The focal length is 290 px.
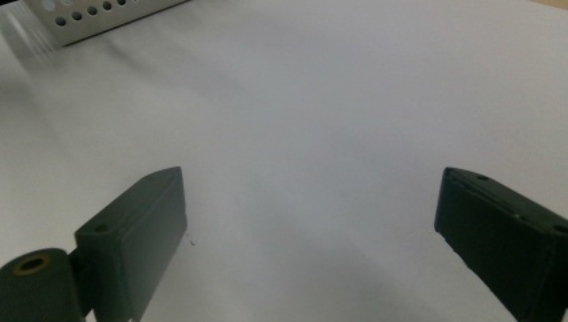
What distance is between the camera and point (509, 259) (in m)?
0.07

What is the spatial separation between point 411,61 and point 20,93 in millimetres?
331

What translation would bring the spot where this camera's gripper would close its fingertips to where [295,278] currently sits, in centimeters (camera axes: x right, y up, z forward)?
(-0.3, -4.9, 2.4)

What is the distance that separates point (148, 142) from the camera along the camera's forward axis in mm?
198

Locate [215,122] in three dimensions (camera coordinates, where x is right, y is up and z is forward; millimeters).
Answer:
(-49, 27, 207)

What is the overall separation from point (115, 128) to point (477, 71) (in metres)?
0.28

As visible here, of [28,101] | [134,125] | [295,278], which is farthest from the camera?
[28,101]

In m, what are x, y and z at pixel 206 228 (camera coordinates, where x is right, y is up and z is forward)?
(-0.041, -0.036, 0.155)

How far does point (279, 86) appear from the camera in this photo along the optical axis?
228 millimetres

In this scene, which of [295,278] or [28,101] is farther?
[28,101]

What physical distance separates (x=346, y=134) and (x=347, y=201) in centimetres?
5.1

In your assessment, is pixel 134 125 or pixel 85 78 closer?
pixel 134 125

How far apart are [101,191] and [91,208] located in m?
0.01

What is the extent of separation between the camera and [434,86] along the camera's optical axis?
216 mm

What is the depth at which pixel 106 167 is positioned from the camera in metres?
0.19

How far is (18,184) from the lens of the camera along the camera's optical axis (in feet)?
0.60

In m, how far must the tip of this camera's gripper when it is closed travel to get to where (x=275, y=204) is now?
0.05

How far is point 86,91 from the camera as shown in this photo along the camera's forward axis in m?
0.24

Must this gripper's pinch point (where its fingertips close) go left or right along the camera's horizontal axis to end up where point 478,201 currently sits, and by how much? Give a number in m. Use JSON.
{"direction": "right", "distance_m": 0.041}

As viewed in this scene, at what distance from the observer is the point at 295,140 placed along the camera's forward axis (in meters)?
0.19

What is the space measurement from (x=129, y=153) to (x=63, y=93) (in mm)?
109

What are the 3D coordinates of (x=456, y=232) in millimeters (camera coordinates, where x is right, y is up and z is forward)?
(50, -21, 83)

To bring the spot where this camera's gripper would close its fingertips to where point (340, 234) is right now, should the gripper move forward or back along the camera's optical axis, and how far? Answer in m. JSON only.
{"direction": "forward", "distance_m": 0.036}

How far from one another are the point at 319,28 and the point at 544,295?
270mm

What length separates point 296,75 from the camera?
23.6 centimetres

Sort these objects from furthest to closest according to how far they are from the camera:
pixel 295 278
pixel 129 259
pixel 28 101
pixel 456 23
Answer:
pixel 456 23, pixel 28 101, pixel 295 278, pixel 129 259

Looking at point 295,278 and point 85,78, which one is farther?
point 85,78
